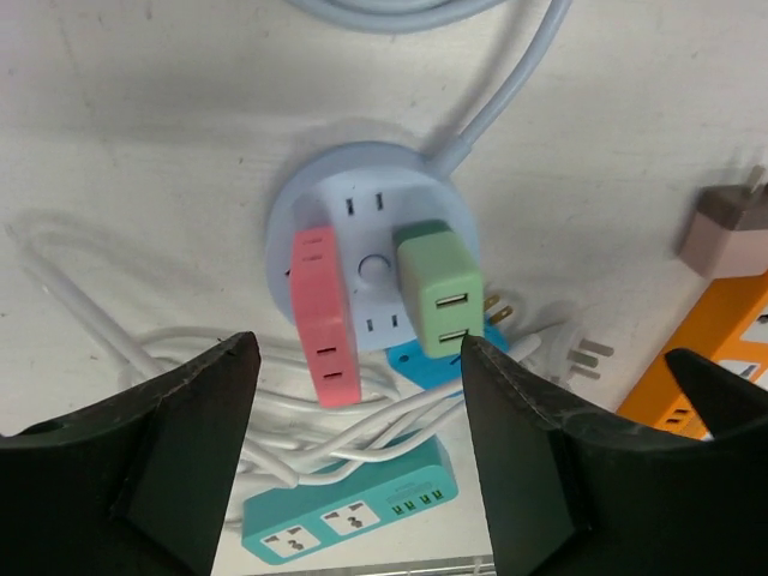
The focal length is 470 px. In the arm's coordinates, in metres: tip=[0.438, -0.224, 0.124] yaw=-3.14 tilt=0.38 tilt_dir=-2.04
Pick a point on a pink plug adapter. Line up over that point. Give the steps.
Pink plug adapter: at (318, 291)
Going straight down, the gripper lands at: (350, 310)
Error right in the image ~ -0.011 m
Error up in the image ~ 0.007 m
Image right, in the arm's axes = (cos(yaw), sin(yaw)) = (cos(-3.14), sin(-3.14)) = (-1.000, -0.002)
Image up, in the arm's axes = (-sin(yaw), cos(yaw)) = (0.002, -1.000)
Move = error right * image right + error up * image up = -0.011 * (-1.000, -0.002) + 0.007 * (0.002, -1.000) = (0.011, -0.007) m
Target = tip + move = (0.438, -0.224) + (0.011, -0.007) = (0.449, -0.231) m
Distance to move = sqrt(0.011**2 + (-0.007)**2) = 0.013 m
Lined up already (within 0.02 m)? 0.013 < 0.02, so yes
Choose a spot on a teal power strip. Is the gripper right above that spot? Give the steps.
Teal power strip: at (289, 525)
Going straight down, the gripper lands at: (350, 310)
Error right in the image ~ -0.042 m
Error up in the image ~ -0.220 m
Image right, in the arm's axes = (cos(yaw), sin(yaw)) = (cos(-3.14), sin(-3.14)) = (-1.000, -0.002)
Image up, in the arm's axes = (-sin(yaw), cos(yaw)) = (0.002, -1.000)
Move = error right * image right + error up * image up = -0.042 * (-1.000, -0.002) + (-0.220) * (0.002, -1.000) = (0.042, 0.220) m
Target = tip + move = (0.438, -0.224) + (0.042, 0.220) = (0.480, -0.004) m
Distance to move = sqrt(0.042**2 + 0.220**2) = 0.224 m
Lined up (within 0.02 m)? 0.224 >= 0.02, so no
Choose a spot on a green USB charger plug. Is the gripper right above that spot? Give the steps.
Green USB charger plug: at (438, 273)
Going straight down, the gripper lands at: (350, 310)
Error right in the image ~ 0.034 m
Error up in the image ~ 0.006 m
Image right, in the arm's axes = (cos(yaw), sin(yaw)) = (cos(-3.14), sin(-3.14)) = (-1.000, -0.002)
Image up, in the arm's axes = (-sin(yaw), cos(yaw)) = (0.002, -1.000)
Move = error right * image right + error up * image up = 0.034 * (-1.000, -0.002) + 0.006 * (0.002, -1.000) = (-0.034, -0.006) m
Target = tip + move = (0.438, -0.224) + (-0.034, -0.006) = (0.404, -0.230) m
Distance to move = sqrt((-0.034)**2 + (-0.006)**2) = 0.035 m
Lined up (within 0.02 m)? 0.035 >= 0.02, so no
